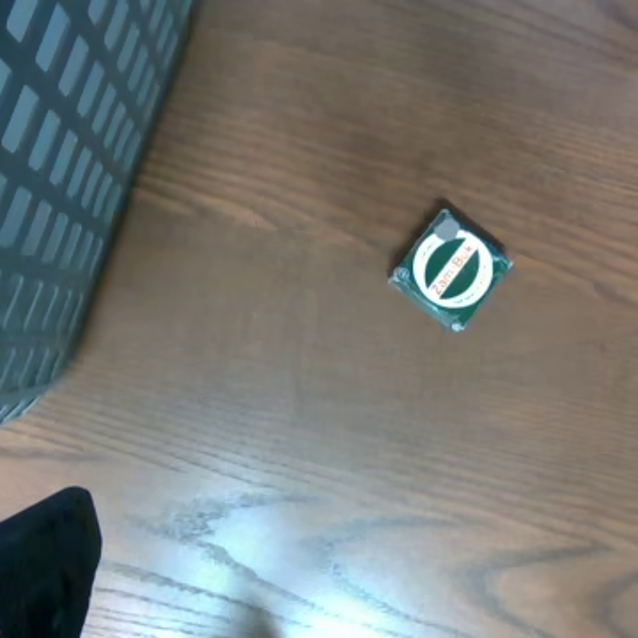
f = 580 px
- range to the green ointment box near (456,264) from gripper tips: 32cm
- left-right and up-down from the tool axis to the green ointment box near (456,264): right: 6cm / down: 7cm
